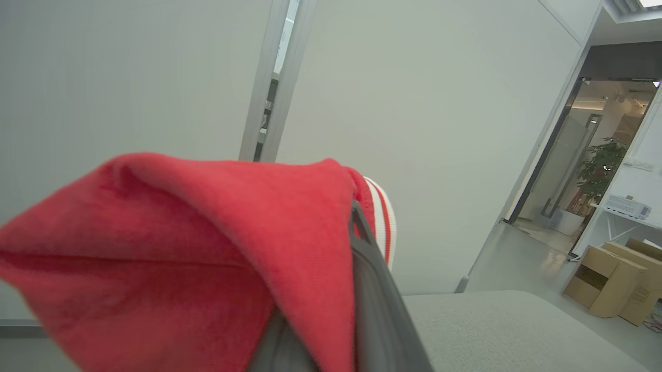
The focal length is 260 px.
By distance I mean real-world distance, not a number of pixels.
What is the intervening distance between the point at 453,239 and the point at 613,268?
1.678 meters

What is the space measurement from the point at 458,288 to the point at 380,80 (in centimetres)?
98.7

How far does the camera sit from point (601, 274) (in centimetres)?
173.8

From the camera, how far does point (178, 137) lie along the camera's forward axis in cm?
54.6

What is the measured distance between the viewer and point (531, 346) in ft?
1.741

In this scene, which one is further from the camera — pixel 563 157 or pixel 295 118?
pixel 563 157

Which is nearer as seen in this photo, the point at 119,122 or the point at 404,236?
the point at 119,122

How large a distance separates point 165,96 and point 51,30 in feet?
0.655

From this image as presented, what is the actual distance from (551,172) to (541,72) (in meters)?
4.094

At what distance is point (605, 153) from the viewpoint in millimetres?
3350

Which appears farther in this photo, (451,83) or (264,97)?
(451,83)

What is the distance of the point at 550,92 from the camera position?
88.6cm

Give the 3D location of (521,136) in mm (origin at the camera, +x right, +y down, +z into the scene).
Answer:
(702, -180, 918)

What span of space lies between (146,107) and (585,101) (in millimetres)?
5305

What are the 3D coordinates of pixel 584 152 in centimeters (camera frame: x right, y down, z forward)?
(377.4, -48.1, 363.4)

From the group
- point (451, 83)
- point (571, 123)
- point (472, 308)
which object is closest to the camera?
point (472, 308)

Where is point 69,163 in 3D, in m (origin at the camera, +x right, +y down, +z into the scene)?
(-0.520, -0.044, 0.487)

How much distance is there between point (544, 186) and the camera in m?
3.933

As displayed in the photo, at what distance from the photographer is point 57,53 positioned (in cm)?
42.2

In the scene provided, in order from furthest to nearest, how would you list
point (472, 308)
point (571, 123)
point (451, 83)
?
point (571, 123) > point (451, 83) > point (472, 308)

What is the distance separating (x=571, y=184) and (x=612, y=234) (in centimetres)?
138.6

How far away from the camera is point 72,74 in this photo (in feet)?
1.449

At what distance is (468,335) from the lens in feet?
1.679
